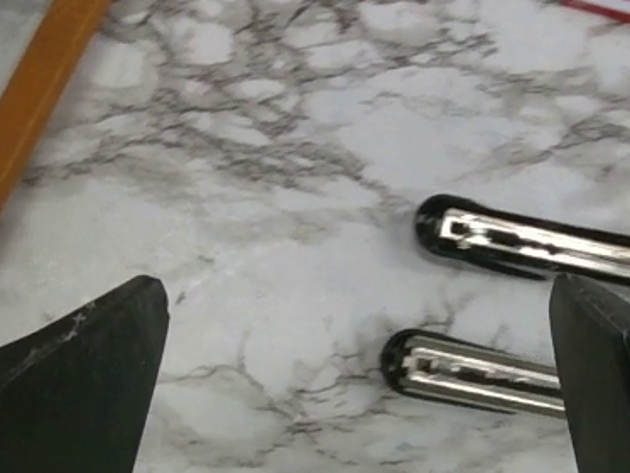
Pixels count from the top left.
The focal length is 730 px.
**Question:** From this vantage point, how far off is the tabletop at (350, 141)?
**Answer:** 34cm

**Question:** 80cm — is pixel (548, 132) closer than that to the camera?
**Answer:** Yes

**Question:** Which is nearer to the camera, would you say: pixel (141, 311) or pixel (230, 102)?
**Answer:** Pixel (141, 311)

